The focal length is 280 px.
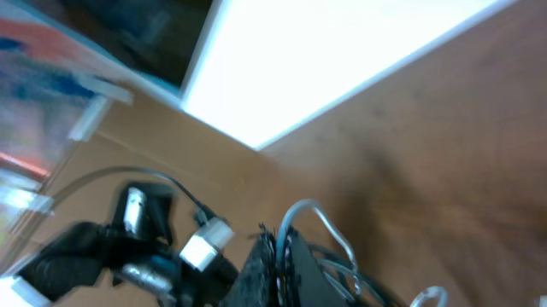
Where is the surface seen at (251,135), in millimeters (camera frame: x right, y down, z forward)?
(-76, -68, 1102)

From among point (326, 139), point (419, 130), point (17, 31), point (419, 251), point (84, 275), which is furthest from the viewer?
point (17, 31)

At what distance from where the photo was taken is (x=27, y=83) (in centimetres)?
92.8

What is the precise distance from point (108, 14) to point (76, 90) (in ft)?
0.96

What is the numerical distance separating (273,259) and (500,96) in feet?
1.28

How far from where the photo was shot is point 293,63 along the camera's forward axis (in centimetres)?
66.4

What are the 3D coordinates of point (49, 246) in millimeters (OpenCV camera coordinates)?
(-246, 105, 304)

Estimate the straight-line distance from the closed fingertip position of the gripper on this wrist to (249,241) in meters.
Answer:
0.73

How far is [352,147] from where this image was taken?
561mm

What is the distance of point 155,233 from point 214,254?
0.08m

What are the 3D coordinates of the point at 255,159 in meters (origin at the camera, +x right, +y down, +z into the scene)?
(-0.065, 0.031, 1.135)

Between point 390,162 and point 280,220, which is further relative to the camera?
point 280,220

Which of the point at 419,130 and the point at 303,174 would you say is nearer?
the point at 419,130

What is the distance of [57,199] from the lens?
88.4cm

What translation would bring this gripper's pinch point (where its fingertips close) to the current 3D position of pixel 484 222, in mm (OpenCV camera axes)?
(219, 37, 187)

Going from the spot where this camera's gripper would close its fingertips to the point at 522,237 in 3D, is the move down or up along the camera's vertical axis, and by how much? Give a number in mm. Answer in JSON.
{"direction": "down", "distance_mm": 43}

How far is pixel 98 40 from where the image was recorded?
1.05 metres

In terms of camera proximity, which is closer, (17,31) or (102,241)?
(102,241)

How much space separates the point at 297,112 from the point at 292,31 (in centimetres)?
29.7

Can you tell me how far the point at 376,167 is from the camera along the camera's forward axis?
1.536 feet

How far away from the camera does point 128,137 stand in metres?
1.01

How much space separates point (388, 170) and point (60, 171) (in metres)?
1.00

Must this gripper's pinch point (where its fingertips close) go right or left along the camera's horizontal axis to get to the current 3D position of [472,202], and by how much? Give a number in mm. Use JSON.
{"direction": "right", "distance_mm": 222}

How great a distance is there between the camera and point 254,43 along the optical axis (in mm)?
651

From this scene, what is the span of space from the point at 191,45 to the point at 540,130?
89.3 cm

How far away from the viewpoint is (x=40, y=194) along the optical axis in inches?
34.29

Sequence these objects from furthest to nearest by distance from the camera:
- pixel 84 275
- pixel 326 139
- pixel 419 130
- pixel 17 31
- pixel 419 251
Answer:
pixel 17 31 → pixel 326 139 → pixel 419 130 → pixel 419 251 → pixel 84 275
